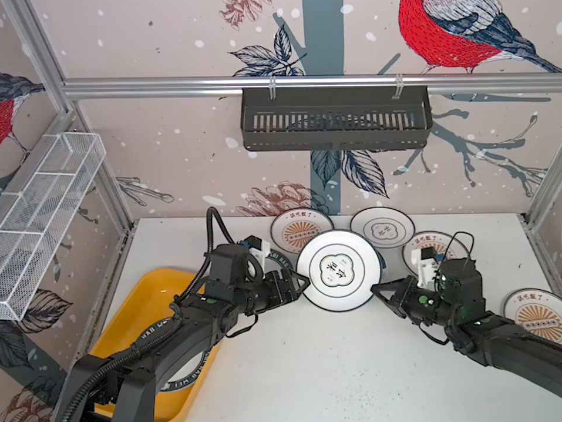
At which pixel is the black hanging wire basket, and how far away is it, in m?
(300, 122), 1.068 m
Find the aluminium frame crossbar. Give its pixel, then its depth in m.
(289, 84), 0.938 m
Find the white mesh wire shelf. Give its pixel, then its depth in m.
(59, 173), 0.893 m
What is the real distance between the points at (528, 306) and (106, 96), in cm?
110.4
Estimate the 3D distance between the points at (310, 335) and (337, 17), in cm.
67.9
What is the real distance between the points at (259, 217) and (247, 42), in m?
0.490
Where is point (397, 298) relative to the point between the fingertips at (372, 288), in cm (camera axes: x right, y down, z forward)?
3.2, 1.2, -10.2
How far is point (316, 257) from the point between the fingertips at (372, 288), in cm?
13.3
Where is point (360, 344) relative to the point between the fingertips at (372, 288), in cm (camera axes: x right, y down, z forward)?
-1.0, 13.7, 10.5
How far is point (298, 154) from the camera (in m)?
1.118
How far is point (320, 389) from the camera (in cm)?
90.7
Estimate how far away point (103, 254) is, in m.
1.178
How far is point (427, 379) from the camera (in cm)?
92.0
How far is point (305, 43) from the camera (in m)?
0.911
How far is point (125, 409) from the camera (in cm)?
45.6
